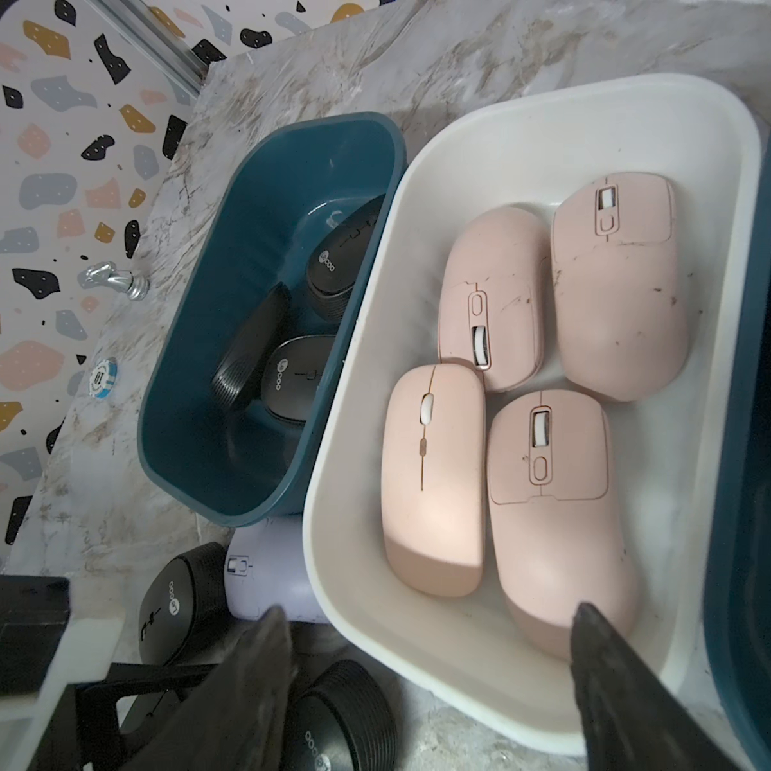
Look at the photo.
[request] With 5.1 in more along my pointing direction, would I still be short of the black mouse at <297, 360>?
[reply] Yes.
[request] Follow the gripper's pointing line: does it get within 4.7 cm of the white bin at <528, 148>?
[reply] No.
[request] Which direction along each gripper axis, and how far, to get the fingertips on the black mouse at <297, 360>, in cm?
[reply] Left 9.1 cm, down 2.7 cm, forward 20.0 cm.
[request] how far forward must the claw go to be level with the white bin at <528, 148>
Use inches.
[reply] Approx. 7.7 in.
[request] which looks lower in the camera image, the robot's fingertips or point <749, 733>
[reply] Point <749, 733>.
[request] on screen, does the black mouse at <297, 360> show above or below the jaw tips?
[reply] Above.
